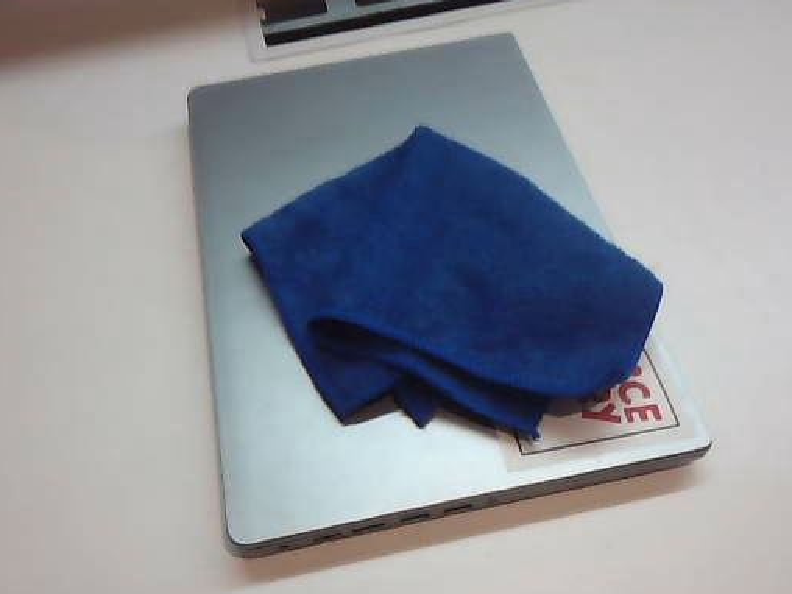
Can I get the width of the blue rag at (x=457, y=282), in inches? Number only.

6.3

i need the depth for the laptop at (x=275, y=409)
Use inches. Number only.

13.7

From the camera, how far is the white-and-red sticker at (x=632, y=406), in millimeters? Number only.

338

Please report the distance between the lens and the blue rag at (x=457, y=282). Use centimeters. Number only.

34.6

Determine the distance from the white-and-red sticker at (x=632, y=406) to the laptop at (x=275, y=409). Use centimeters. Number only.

17.2

